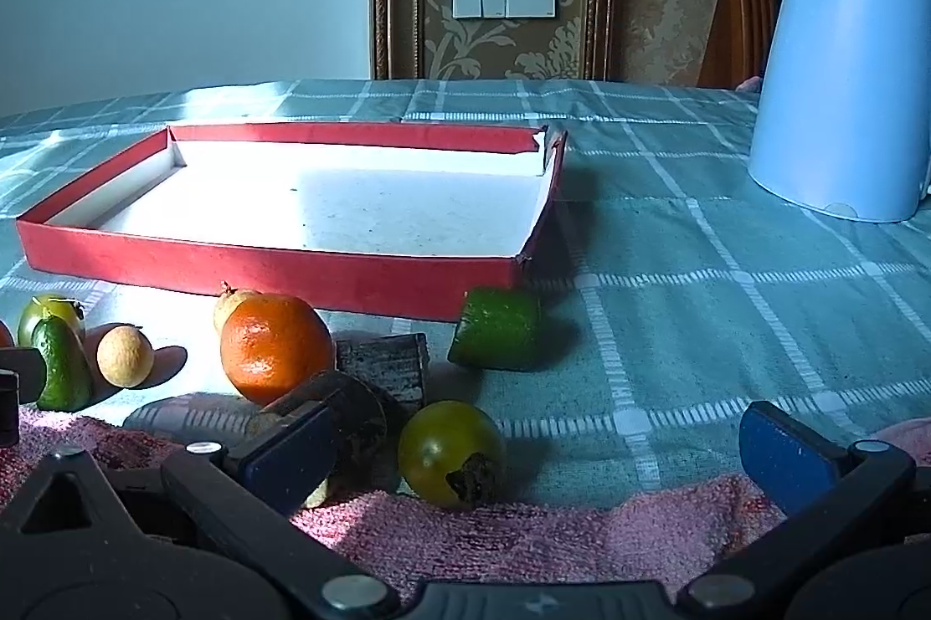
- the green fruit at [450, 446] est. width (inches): 1.3
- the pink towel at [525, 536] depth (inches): 6.6
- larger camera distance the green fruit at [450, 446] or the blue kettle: blue kettle
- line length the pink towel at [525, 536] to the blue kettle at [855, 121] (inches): 14.5
